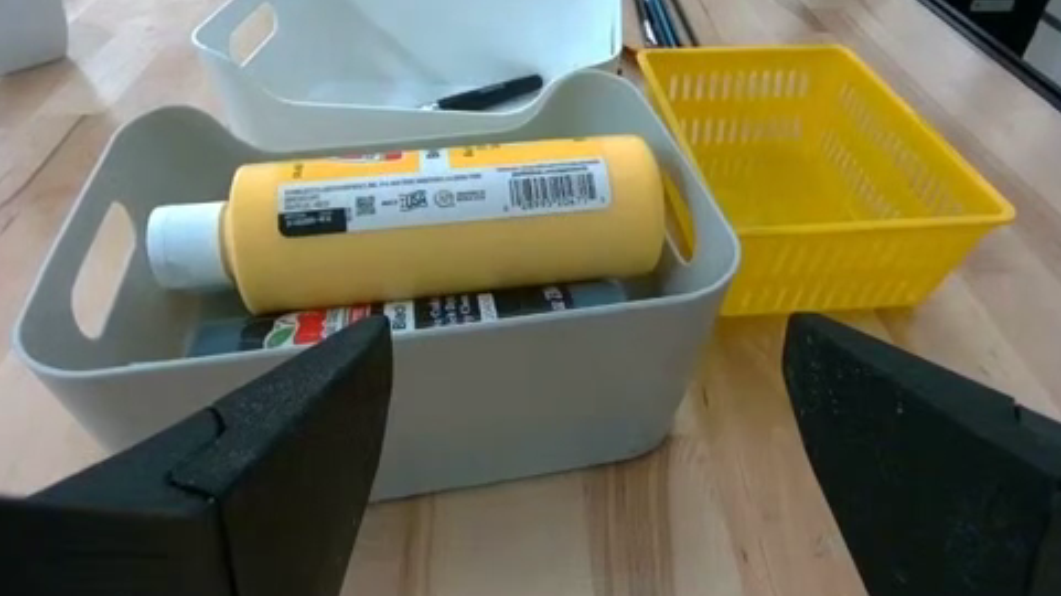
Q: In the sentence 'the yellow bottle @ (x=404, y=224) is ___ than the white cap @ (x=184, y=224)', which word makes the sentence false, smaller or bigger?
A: Smaller.
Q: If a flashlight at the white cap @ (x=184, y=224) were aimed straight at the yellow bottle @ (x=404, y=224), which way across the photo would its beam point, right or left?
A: Right.
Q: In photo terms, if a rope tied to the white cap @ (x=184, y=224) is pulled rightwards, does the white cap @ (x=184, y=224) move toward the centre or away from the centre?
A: Toward the centre.
